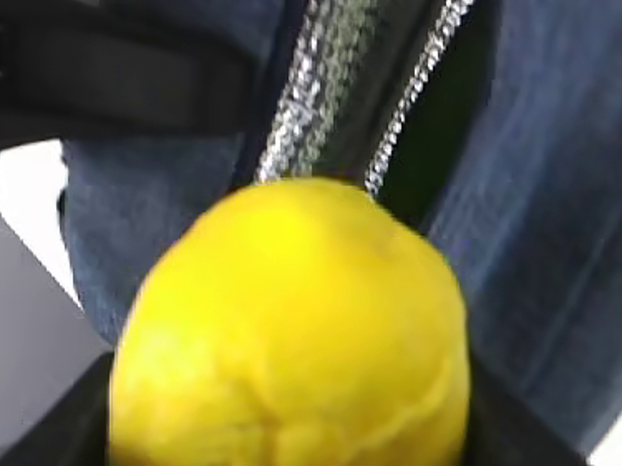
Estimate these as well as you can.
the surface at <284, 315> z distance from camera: 87 millimetres.
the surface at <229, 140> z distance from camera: 209 millimetres.
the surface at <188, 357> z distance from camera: 84 millimetres.
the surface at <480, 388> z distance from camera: 103 millimetres.
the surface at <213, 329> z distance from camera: 85 millimetres.
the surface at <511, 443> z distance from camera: 91 millimetres.
